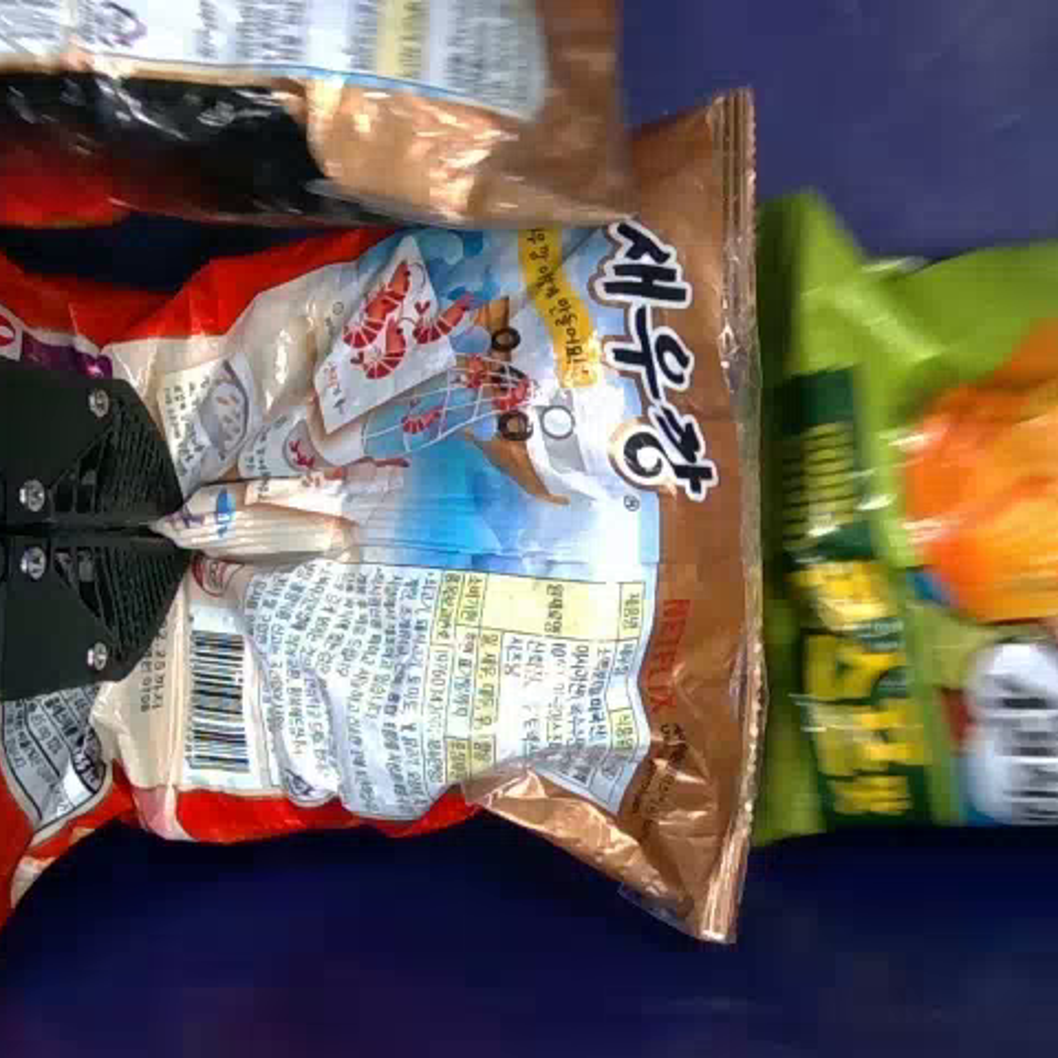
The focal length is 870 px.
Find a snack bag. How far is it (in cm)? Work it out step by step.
Position in the image: (966, 457)
Edges: (964, 256), (964, 823)
Size in the image = 823 − 256 = 567 px
True size ≈ 13.6 cm
Distance = focal length × true size / size in the image = 870 × 13.6 / 567 = 20.9 cm
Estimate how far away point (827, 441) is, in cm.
19.6
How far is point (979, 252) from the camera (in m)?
0.215
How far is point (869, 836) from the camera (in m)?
0.206
